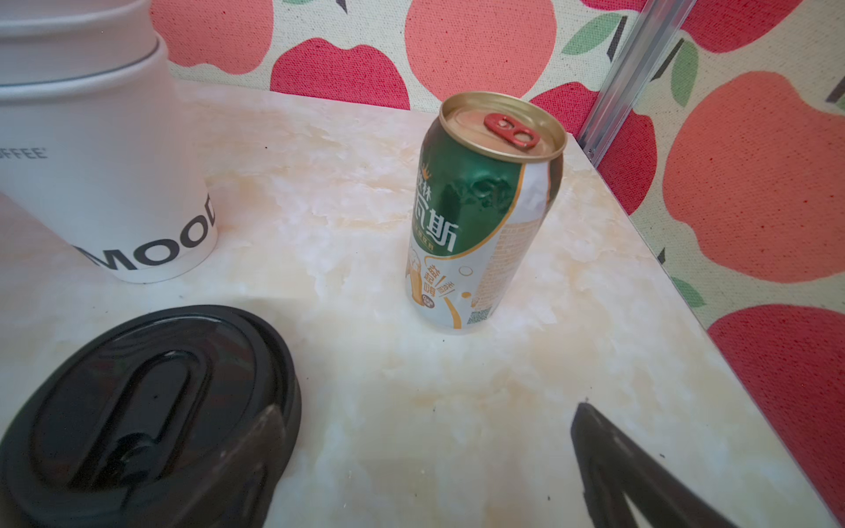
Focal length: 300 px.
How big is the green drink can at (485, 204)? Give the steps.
Real span ≈ 11.7 cm
Endpoints: (469, 326), (500, 94)
Span in the image = √((500 − 469)² + (326 − 94)²) = 234 px
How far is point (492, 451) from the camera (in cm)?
15.0
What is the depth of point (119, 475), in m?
0.094
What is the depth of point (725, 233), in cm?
27.6
